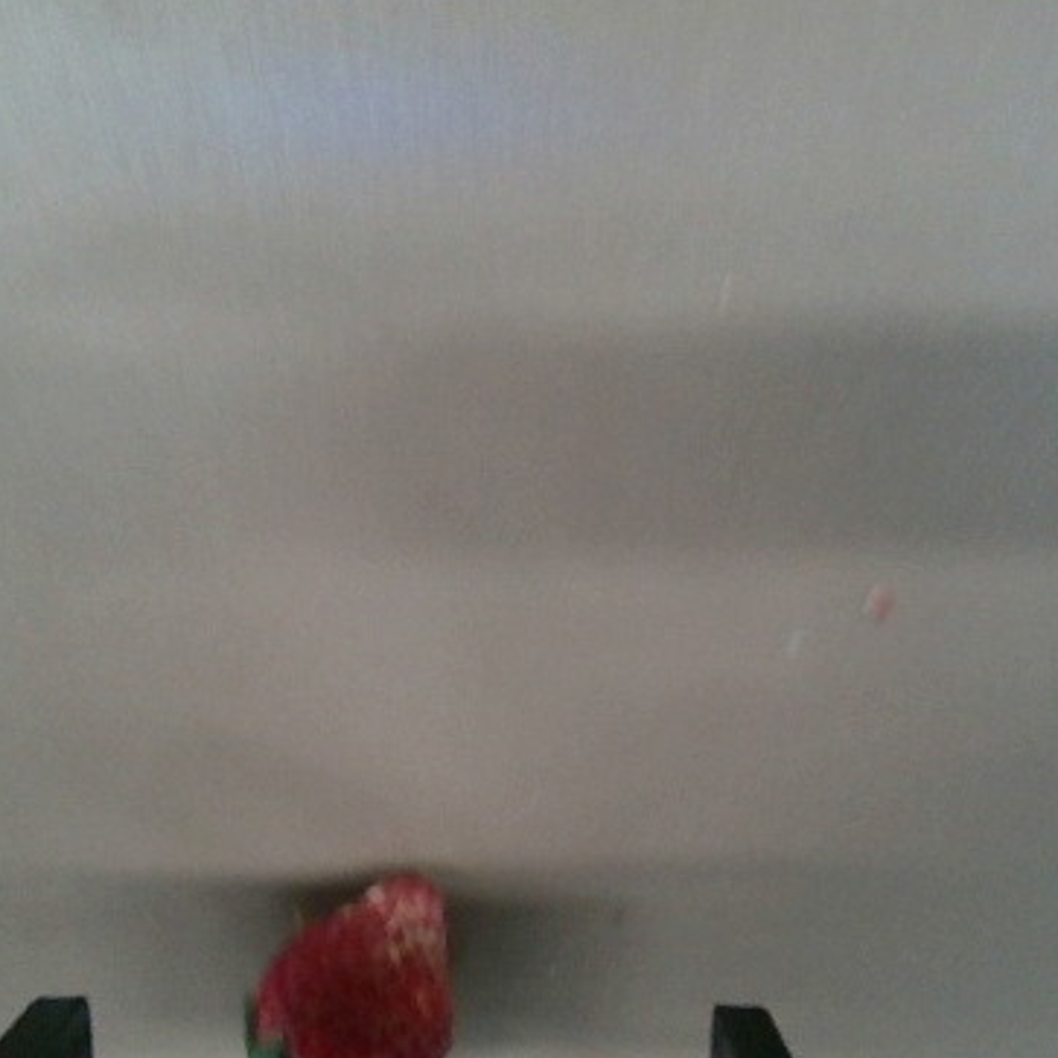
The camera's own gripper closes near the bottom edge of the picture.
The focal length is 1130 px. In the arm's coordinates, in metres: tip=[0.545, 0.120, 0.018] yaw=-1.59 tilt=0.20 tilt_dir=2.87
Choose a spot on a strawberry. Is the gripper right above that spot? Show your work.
Strawberry: at (351, 1012)
Going straight down, the gripper lands at: (411, 1032)
Offset right in the image ≈ -0.009 m
Offset up in the image ≈ 0.004 m
Image right, in the arm's axes = (cos(yaw), sin(yaw)) = (cos(-1.59), sin(-1.59)) = (-0.019, -1.000)
Image up, in the arm's axes = (-sin(yaw), cos(yaw)) = (1.000, -0.019)
Move = offset right · image right + offset up · image up = -0.009 · (-0.019, -1.000) + 0.004 · (1.000, -0.019) = (0.004, 0.009) m
Goal = tip + move = (0.545, 0.120) + (0.004, 0.009) = (0.549, 0.129) m
Distance to move = √(0.004² + 0.009²) = 0.010 m
Lined up (within 0.02 m)? 0.010 < 0.02, so yes
